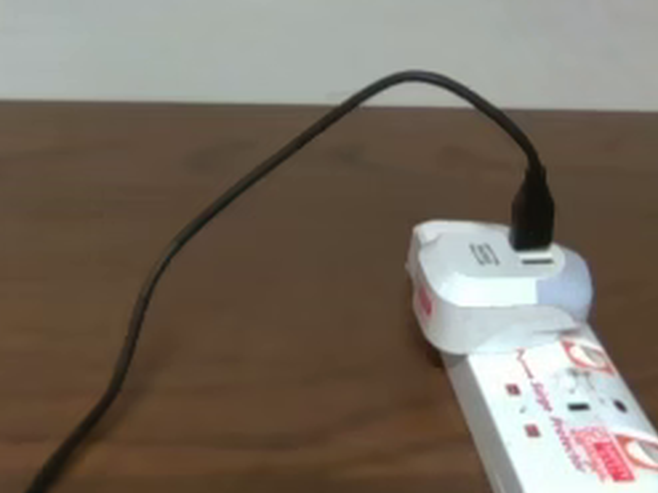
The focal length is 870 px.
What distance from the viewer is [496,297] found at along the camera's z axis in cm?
34.2

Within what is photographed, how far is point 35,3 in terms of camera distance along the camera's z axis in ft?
1.827

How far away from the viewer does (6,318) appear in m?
0.387

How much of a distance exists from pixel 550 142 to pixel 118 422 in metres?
0.376

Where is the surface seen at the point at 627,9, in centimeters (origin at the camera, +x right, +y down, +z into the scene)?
(21.1, -16.9, 61.9)

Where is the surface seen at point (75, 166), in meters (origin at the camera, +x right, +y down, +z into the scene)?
(-0.153, -0.048, 0.515)

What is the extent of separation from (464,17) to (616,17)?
4.38 inches

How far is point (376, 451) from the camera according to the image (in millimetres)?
336

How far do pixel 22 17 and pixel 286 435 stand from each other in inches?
14.43

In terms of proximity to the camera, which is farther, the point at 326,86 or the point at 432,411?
the point at 326,86

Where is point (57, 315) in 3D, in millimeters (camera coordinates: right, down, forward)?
(-125, 32, 392)

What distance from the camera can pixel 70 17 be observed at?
22.23 inches

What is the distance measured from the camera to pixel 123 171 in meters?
0.517

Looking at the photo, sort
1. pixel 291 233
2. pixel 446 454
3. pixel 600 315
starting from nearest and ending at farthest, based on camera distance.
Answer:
1. pixel 446 454
2. pixel 600 315
3. pixel 291 233

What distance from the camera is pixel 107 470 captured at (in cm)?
31.7

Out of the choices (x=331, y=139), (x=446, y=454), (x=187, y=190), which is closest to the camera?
(x=446, y=454)

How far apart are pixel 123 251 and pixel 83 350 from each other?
0.266ft

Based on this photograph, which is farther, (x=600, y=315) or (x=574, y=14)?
(x=574, y=14)

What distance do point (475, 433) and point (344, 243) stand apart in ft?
0.488

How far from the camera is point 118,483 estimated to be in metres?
0.313

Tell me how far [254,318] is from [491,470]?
132 millimetres

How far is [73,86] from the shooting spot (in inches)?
23.26
